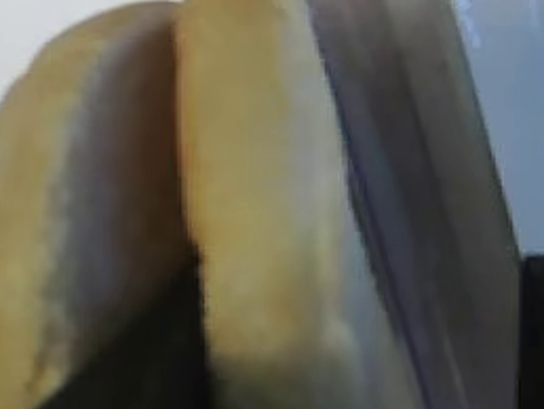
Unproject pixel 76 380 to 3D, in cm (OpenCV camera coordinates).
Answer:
(-1.6, 1.5, 9.3)

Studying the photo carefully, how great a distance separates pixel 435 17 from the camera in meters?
0.172

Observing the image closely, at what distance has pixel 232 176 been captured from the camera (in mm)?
101

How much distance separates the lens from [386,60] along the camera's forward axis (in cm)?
17.8

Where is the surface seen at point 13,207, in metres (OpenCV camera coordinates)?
(-0.027, 0.000, 0.111)

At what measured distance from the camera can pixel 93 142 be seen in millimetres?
112

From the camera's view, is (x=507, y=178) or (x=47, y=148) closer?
(x=47, y=148)

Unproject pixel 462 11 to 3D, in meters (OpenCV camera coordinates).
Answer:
(0.031, -0.031, 0.164)

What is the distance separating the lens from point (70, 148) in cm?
11.1

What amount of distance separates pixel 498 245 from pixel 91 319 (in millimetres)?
94

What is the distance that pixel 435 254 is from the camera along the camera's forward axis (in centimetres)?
18.7

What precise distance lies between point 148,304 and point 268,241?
17mm

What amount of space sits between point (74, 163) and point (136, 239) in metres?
0.010

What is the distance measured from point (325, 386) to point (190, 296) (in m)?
0.018

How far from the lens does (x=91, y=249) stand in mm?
110

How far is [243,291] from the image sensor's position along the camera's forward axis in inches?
3.91

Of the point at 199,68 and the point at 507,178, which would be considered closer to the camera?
the point at 199,68

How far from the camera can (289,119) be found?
0.334 ft

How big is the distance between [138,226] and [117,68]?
0.018 metres
